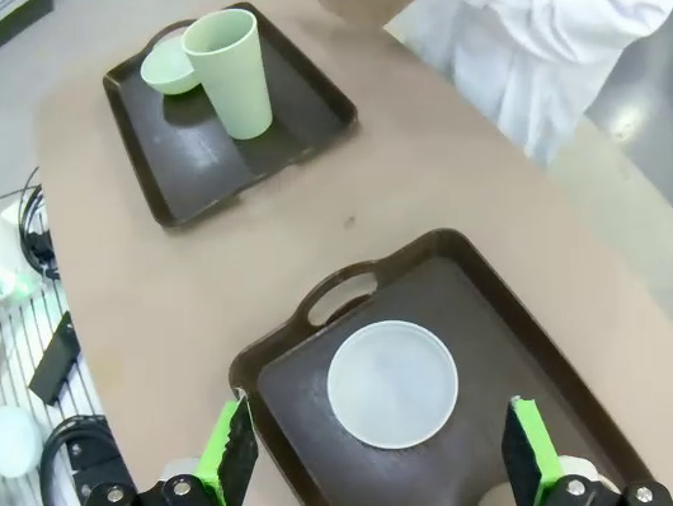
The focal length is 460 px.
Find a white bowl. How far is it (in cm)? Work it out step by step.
Location: (394, 373)
Opposite edges: (328, 384), (457, 384)
Span in pixels = 457 - 328 = 129 px
True span ≈ 11.3 cm
Distance = focal length * true span / span in pixels = 460 * 11.3 / 129 = 40.3 cm
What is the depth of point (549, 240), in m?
0.51
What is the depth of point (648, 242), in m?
1.49
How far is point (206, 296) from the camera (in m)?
0.50
